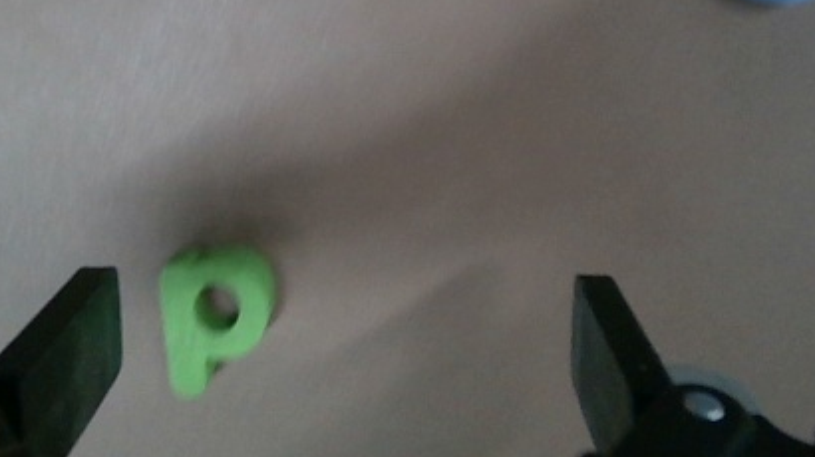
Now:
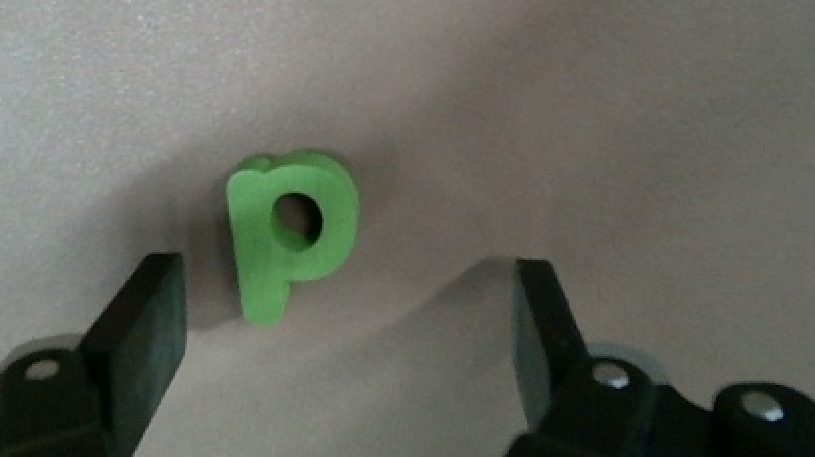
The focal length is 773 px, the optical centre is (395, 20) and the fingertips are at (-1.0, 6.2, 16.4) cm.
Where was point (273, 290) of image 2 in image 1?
[196, 366]
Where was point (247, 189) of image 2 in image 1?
[176, 280]
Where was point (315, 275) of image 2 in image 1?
[232, 354]
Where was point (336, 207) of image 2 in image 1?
[253, 297]
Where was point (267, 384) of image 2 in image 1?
[193, 439]
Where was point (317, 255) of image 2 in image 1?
[234, 338]
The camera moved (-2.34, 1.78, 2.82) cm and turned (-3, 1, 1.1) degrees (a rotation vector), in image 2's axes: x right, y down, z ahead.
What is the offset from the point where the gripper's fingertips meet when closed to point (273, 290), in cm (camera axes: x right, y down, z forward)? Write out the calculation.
In image 1: (196, 366)
Lens distortion: small
Corrected for the turn = (196, 366) rotated by (3, -1, -1.1) degrees = (192, 324)
Shift in x = 192 - 273 = -81 px
Pixels from centre = 192 - 395 = -203 px
Depth = (focal length * move right - pixels from centre * move ahead) / shift = (773 * (-2.34) - (-203) * 2.82) / (-81) = (-1808.82 - (-572.46)) / (-81) = -1236.36 / (-81) = 15.3 cm
Right of the camera = (x - centre x) * depth / focal length = (273 - 395) * 15.3 / 773 = -2.4 cm
Down from the camera = (y - centre y) * depth / focal length = (290 - 20) * 15.3 / 773 = 5.3 cm
From the fingertips = (right, down, depth) - fingertips = (-2.4, 5.3, 15.3) - (-1.0, 6.2, 16.4) = (-1.4, -0.9, -1.1) cm
Between the fingers? yes
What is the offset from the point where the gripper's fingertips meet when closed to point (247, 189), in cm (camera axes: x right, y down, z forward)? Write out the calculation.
In image 1: (176, 280)
Lens distortion: small
Corrected for the turn = (176, 280) rotated by (3, -1, -1.1) degrees = (170, 241)
Shift in x = 170 - 247 = -77 px
Pixels from centre = 170 - 395 = -225 px
Depth = (focal length * move right - pixels from centre * move ahead) / shift = (773 * (-2.34) - (-225) * 2.82) / (-77) = (-1808.82 - (-634.5)) / (-77) = -1174.32 / (-77) = 15.3 cm
Right of the camera = (x - centre x) * depth / focal length = (247 - 395) * 15.3 / 773 = -2.9 cm
Down from the camera = (y - centre y) * depth / focal length = (189 - 20) * 15.3 / 773 = 3.3 cm
From the fingertips = (right, down, depth) - fingertips = (-2.9, 3.3, 15.3) - (-1.0, 6.2, 16.4) = (-1.9, -2.9, -1.1) cm
Between the fingers? no
